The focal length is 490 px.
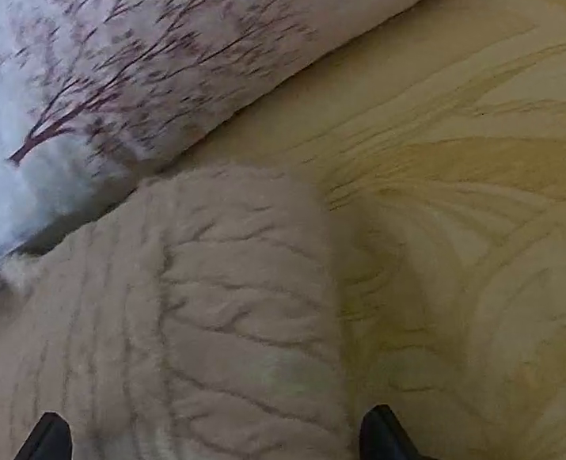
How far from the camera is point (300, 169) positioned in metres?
0.18

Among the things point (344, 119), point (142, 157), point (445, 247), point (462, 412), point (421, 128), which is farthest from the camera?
point (142, 157)

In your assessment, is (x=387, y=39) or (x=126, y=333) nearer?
(x=126, y=333)

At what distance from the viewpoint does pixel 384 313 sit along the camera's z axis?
0.13 m

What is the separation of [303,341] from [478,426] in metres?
0.05

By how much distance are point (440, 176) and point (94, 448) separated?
0.12 m

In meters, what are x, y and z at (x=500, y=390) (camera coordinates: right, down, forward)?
(0.054, 0.037, 0.106)

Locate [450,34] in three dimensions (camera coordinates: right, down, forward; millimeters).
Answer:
(63, -73, 163)

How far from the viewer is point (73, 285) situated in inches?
6.29

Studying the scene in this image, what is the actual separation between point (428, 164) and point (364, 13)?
0.06 m

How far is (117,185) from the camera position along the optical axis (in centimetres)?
20.8

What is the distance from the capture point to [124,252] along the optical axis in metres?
0.15

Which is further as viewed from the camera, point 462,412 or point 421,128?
point 421,128

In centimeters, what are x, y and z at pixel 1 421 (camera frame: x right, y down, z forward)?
(-9.7, 6.5, 13.9)

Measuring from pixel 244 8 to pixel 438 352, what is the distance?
12.5 centimetres

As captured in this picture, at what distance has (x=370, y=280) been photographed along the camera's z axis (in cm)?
14.2

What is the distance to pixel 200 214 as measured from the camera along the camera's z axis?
138 mm

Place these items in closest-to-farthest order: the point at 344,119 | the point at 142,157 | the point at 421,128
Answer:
1. the point at 421,128
2. the point at 344,119
3. the point at 142,157

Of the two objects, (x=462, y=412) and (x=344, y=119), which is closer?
(x=462, y=412)

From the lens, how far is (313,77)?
19.4cm

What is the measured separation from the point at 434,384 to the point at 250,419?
0.05 meters

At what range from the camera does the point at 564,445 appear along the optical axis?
9.1cm
